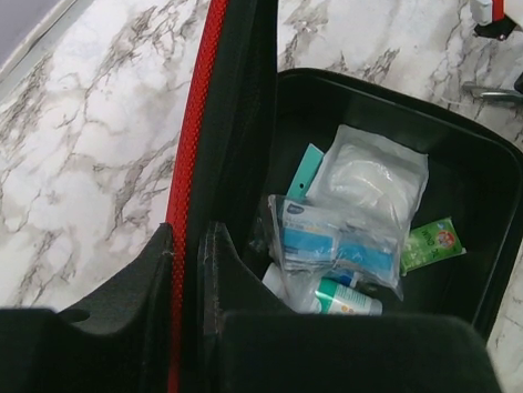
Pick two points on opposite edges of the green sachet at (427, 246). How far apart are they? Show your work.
Real size ≈ 3.2 cm
Endpoints: (421, 226), (433, 262)
Size in pixels = √((433 − 421)² + (262 − 226)²) = 38 px
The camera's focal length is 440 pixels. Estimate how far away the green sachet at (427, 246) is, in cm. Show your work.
Depth = focal length × real size ÷ size in pixels = 440 × 3.2 ÷ 38 = 37.1 cm
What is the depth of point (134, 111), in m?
0.487
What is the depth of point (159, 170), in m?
0.466
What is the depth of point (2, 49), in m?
0.530
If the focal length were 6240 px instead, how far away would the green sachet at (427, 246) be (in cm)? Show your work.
Depth = focal length × real size ÷ size in pixels = 6240 × 3.2 ÷ 38 = 525.5 cm
